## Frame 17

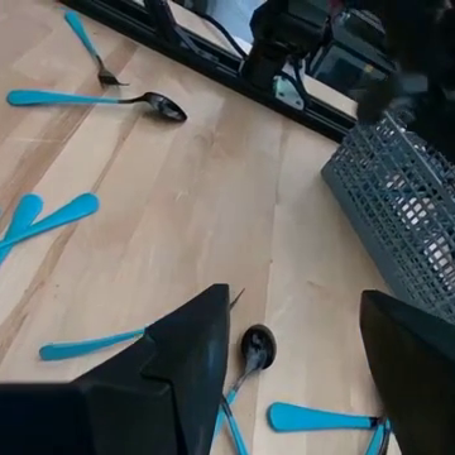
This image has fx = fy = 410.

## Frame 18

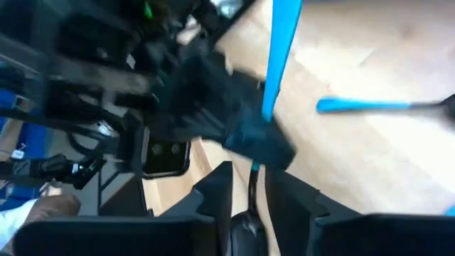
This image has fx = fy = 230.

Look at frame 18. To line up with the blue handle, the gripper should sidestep right.
